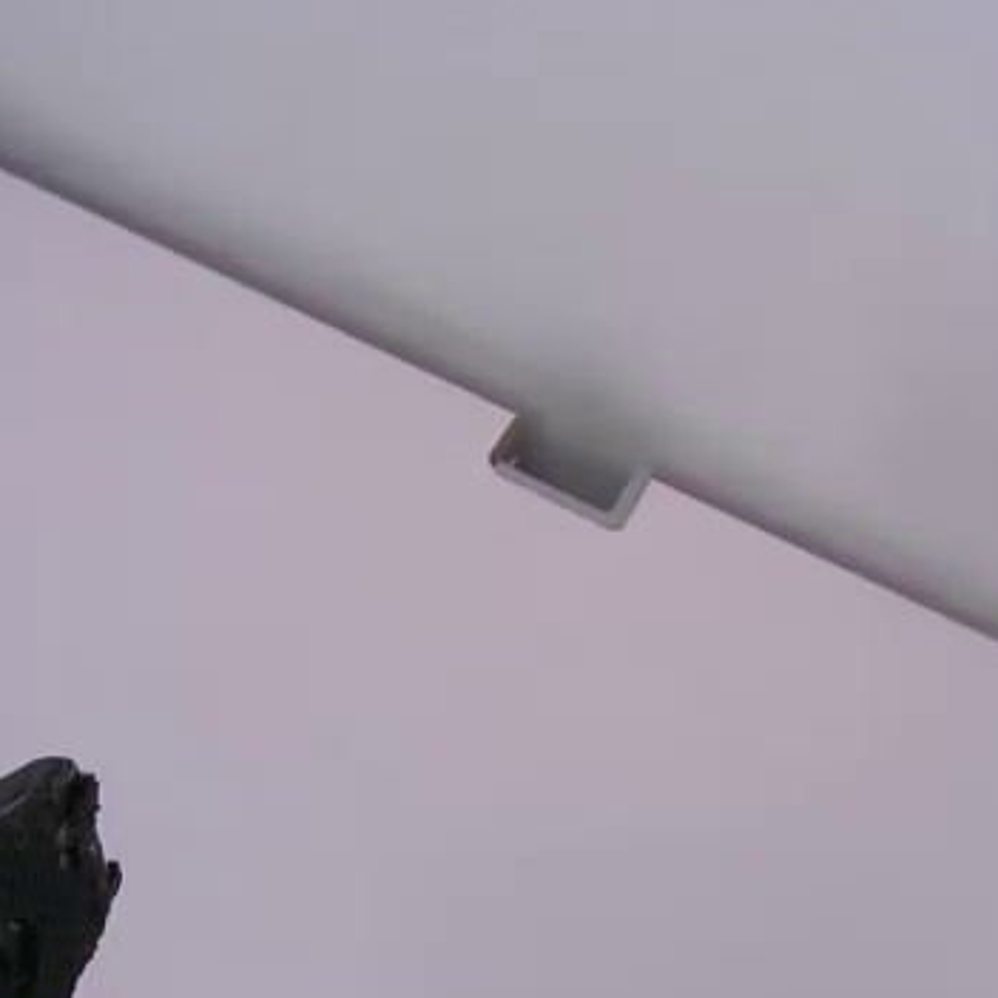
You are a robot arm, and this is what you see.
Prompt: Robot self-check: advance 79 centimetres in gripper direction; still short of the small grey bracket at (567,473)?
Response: No.

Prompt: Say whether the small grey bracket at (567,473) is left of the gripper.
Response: Yes.

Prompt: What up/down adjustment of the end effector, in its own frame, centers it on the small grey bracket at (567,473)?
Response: Down 17.5 centimetres.

